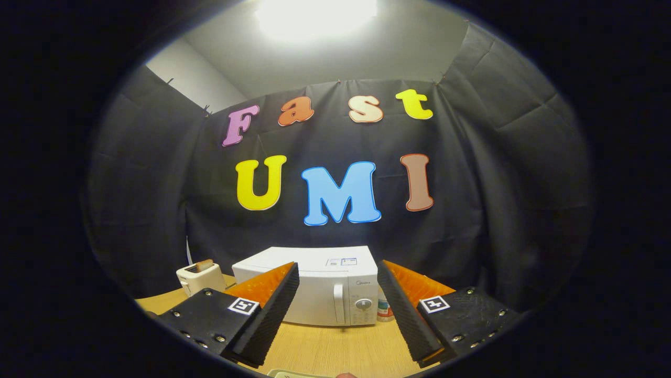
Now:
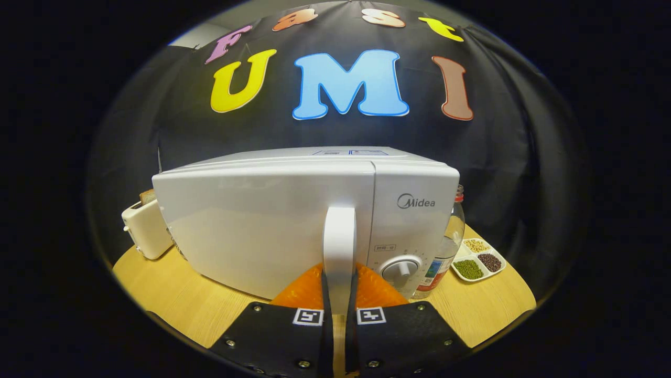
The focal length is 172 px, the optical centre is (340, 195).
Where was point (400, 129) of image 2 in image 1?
[377, 225]
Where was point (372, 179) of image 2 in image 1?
[347, 278]
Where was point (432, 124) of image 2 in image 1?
[400, 217]
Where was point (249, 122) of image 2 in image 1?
[273, 221]
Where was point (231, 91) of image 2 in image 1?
[255, 192]
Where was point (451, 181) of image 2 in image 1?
[374, 276]
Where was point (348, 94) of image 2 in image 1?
[340, 207]
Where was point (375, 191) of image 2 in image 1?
[348, 280]
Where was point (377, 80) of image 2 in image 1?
[359, 193]
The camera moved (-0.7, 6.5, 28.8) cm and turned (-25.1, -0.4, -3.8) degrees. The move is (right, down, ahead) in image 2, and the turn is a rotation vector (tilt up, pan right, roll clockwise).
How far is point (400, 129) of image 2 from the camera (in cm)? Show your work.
Same point in image 1: (377, 225)
Lens distortion: too large to triangulate
Depth ≈ 43.9 cm
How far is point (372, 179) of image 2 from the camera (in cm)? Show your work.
Same point in image 1: (347, 278)
Lens distortion: too large to triangulate
Depth ≈ 10.6 cm
